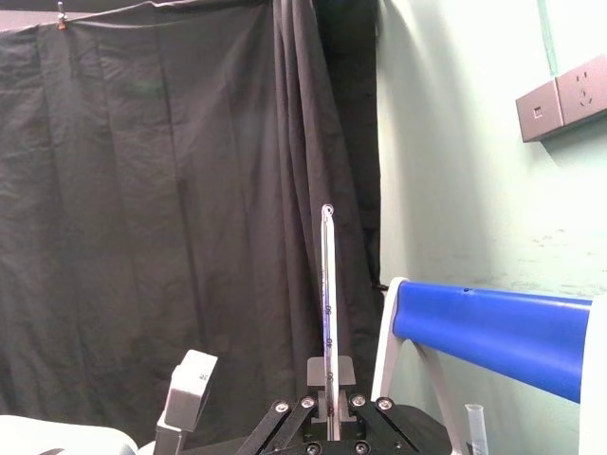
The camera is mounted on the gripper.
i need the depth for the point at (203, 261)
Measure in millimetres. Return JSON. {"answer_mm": 1162}
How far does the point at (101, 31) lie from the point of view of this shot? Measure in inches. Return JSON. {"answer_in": 46.1}
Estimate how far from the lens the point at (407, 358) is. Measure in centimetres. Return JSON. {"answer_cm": 121.1}
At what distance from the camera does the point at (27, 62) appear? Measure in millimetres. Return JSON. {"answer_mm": 1178}
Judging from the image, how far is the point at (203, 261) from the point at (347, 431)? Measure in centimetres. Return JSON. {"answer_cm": 107.9}
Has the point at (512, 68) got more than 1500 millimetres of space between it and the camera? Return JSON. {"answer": false}
